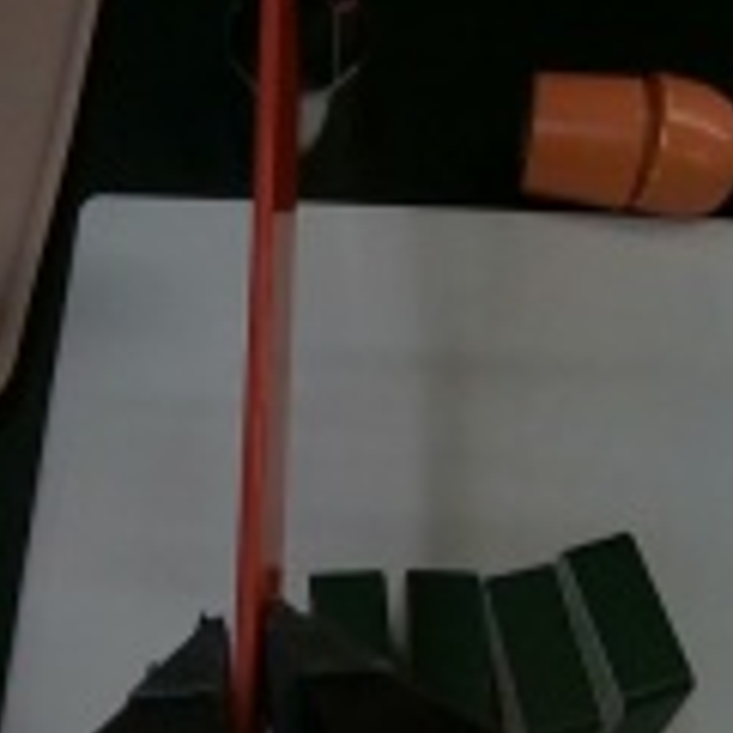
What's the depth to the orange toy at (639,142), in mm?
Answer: 355 mm
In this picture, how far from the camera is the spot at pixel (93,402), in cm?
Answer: 30.7 cm
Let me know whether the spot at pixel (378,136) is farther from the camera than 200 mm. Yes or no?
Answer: yes
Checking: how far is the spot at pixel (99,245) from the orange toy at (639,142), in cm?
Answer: 19.5 cm
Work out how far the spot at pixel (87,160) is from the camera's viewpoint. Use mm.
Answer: 366 mm
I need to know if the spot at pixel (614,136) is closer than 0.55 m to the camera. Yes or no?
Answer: yes
